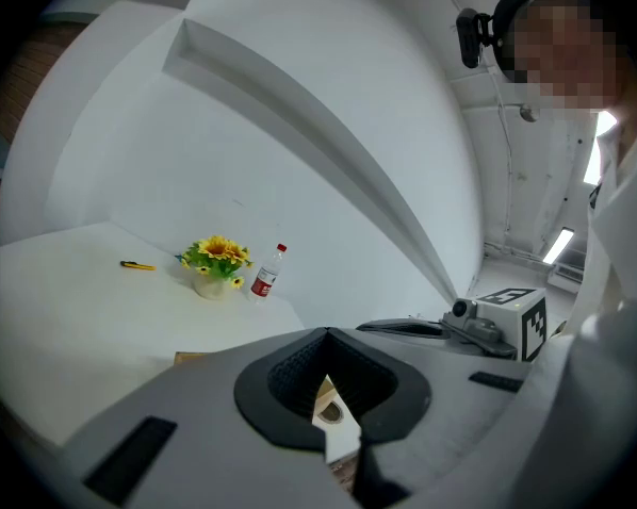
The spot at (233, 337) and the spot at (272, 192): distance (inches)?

19.9 in

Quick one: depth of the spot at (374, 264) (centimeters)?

99.1 cm

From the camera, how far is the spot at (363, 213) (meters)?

0.834 m

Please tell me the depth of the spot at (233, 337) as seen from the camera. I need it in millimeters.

330 mm

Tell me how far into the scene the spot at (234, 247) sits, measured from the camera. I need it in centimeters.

45.2 cm

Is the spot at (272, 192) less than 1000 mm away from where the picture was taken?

yes

